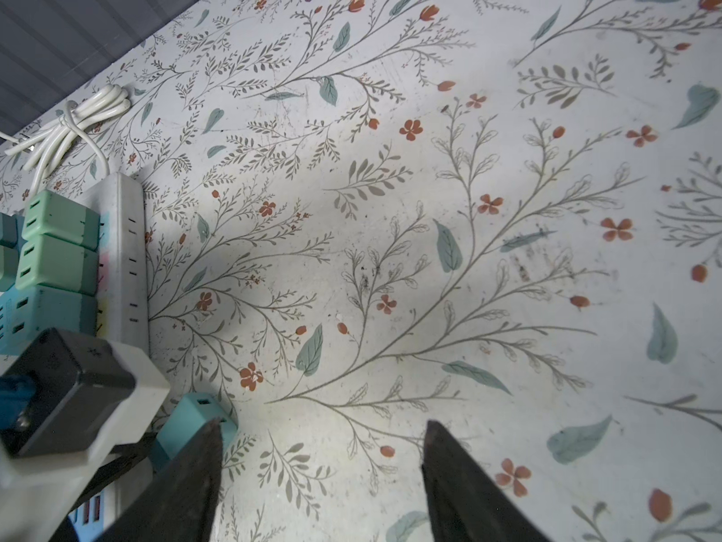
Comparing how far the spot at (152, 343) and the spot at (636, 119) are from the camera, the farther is the spot at (152, 343).
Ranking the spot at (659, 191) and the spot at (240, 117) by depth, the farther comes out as the spot at (240, 117).
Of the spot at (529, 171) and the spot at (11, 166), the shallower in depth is the spot at (529, 171).
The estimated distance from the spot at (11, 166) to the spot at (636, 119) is 73.6 cm.
